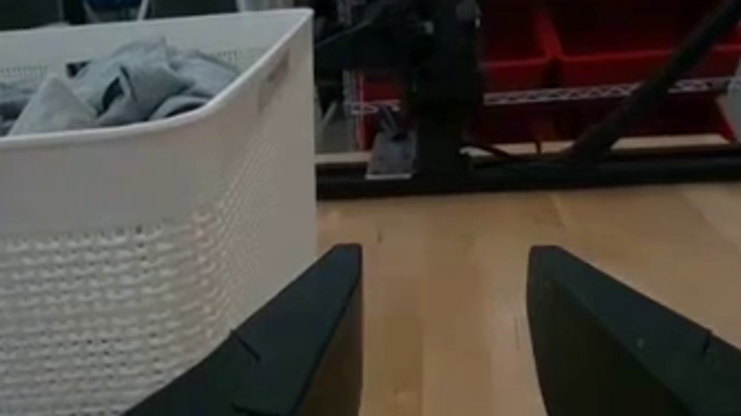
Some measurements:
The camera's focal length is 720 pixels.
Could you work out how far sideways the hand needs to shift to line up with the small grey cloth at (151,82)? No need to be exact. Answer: Left: 12 cm
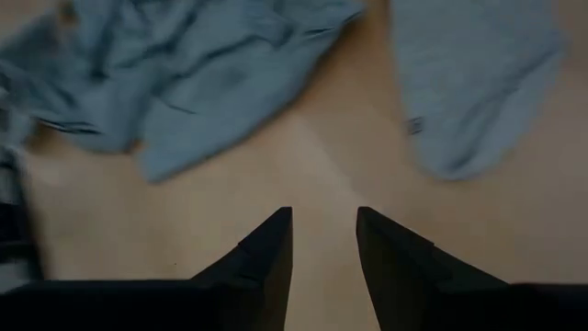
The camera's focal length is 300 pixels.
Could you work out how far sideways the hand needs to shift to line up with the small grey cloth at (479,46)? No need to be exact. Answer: Right: 10 cm
